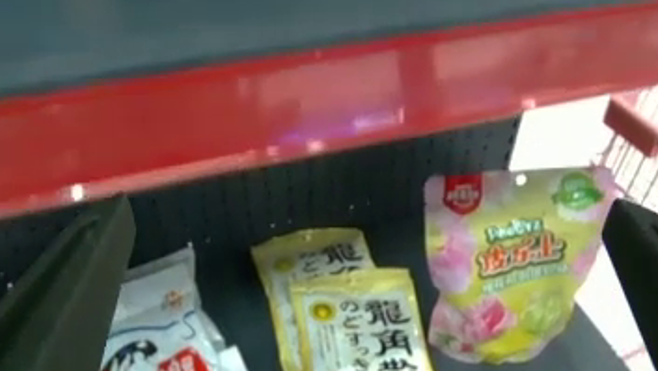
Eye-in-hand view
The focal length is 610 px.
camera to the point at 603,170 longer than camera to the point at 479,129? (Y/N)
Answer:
N
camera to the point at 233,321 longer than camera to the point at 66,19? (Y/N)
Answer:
Y
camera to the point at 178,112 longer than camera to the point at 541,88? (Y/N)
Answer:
N
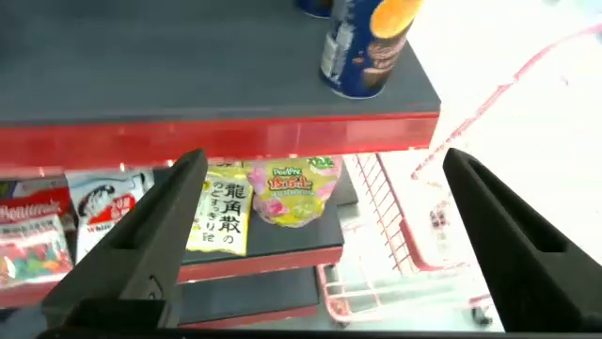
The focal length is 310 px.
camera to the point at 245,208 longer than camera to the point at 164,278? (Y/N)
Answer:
Y
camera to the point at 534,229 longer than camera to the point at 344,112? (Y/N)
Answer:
N
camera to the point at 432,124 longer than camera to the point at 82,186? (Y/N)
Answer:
N
